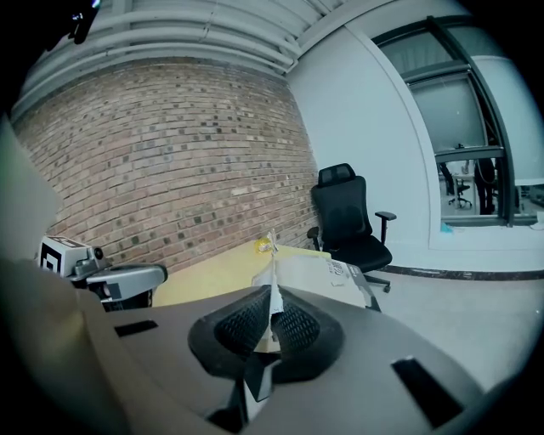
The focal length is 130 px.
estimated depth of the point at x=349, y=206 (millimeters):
1090
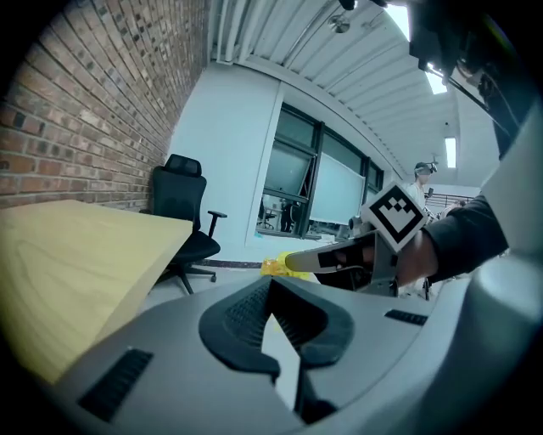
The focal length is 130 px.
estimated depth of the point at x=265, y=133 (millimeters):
1443
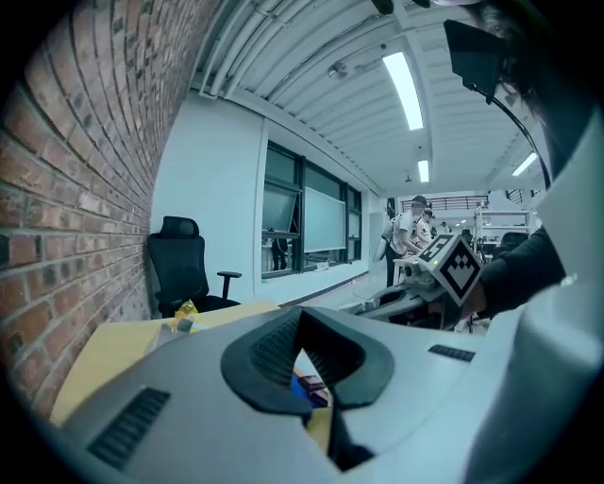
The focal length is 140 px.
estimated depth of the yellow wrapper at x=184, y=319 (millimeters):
210
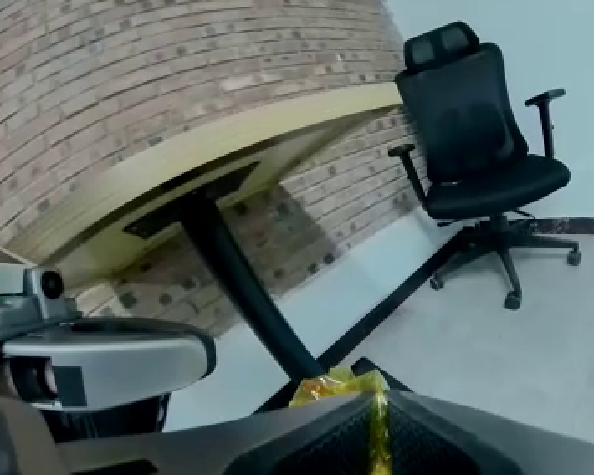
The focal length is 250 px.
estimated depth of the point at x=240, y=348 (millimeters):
828
